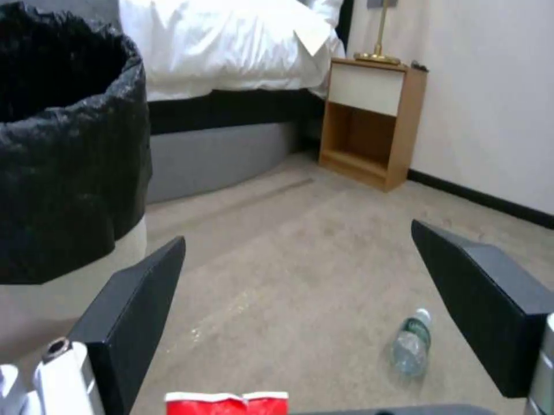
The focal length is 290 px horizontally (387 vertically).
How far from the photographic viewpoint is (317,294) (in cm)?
70.0

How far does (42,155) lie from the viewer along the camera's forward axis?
0.901ft

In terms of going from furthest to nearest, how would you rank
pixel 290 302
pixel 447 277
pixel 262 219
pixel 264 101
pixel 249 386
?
pixel 264 101, pixel 262 219, pixel 290 302, pixel 249 386, pixel 447 277

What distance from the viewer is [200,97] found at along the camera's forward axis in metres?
0.982

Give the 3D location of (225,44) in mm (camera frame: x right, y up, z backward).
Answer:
(-172, 410, -966)

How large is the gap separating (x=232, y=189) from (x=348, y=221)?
0.471m

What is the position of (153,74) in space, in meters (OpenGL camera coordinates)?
(-0.353, 0.280, -0.812)

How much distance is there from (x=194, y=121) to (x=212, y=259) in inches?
16.88

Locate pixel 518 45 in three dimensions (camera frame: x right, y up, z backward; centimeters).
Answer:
(104.4, 51.6, -121.2)

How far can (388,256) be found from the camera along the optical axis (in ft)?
2.908

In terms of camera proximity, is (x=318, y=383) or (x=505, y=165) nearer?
(x=318, y=383)

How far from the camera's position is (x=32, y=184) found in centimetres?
27.6

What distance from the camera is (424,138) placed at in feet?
4.954

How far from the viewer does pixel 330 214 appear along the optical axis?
1.090 m

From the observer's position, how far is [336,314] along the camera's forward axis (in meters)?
0.647

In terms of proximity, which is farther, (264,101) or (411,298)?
(264,101)

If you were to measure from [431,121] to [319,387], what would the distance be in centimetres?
135.0

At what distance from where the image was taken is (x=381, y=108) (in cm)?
131.0

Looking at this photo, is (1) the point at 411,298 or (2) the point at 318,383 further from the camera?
(1) the point at 411,298

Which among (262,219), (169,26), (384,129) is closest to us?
(169,26)

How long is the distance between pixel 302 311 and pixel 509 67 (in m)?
1.306

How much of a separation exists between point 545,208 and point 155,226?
5.227ft

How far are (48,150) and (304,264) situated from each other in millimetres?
624
